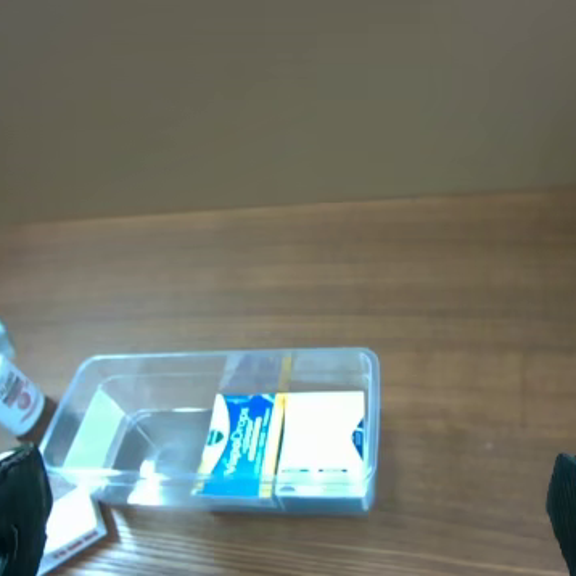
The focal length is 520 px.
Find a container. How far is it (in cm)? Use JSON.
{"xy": [158, 412], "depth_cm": 60.9}
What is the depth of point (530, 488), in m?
0.47
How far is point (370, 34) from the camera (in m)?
0.62
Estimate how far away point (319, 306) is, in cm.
67.9
